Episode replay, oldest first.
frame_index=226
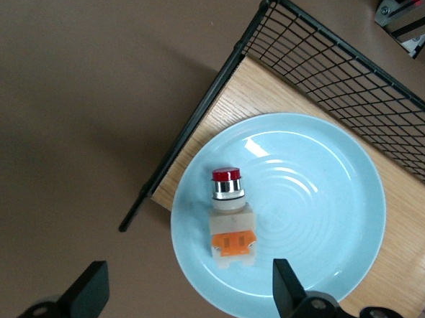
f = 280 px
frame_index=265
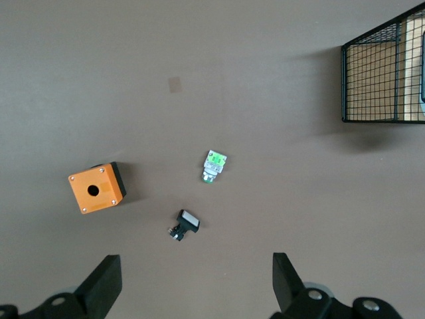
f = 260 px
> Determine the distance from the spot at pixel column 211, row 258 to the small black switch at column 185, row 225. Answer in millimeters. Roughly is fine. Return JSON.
{"result_mm": 116}
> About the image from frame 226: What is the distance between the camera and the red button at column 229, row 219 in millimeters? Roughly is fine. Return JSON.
{"result_mm": 218}
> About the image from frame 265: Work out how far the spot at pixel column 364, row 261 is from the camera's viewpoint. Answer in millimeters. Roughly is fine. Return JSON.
{"result_mm": 614}
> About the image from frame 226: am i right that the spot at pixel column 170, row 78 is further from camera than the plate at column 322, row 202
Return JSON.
{"result": true}
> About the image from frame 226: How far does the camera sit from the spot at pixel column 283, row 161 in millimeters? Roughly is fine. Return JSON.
{"result_mm": 245}
